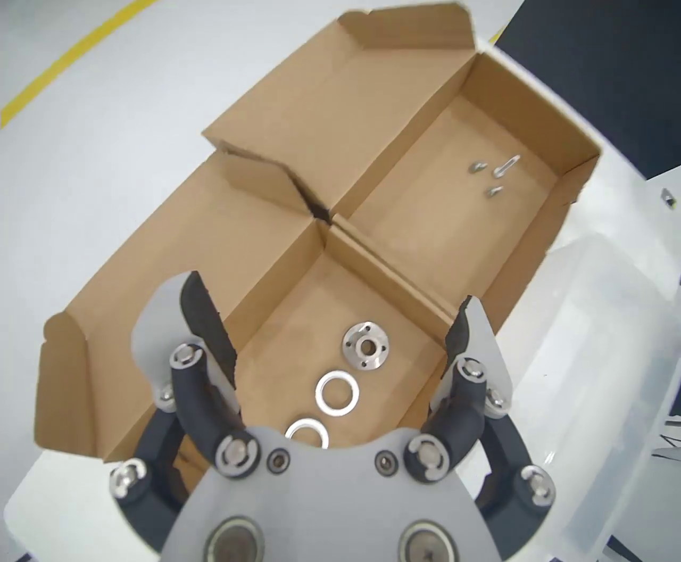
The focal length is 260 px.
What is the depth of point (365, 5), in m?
1.046
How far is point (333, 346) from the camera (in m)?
0.306
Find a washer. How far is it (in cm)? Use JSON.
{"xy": [365, 342], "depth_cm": 30.1}
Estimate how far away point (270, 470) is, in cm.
5.5
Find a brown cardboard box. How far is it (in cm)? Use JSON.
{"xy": [372, 123], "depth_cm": 29.9}
